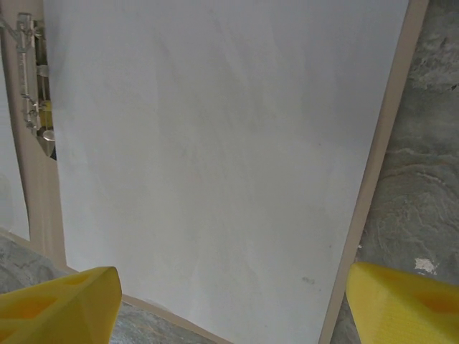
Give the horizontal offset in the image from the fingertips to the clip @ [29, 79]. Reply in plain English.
Taken left-right from the claw, the clip @ [29, 79] is located 15.6 centimeters to the left.
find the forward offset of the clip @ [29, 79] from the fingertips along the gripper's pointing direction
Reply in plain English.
In the gripper's forward direction, the gap from the tips to the clip @ [29, 79] measures 15.6 centimeters.
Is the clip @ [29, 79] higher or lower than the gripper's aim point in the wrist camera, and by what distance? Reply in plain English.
The up/down move of the end effector in its own frame that lines it up with the clip @ [29, 79] is 4.5 centimeters up.
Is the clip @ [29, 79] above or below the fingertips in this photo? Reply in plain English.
In the photo, the clip @ [29, 79] is above the fingertips.
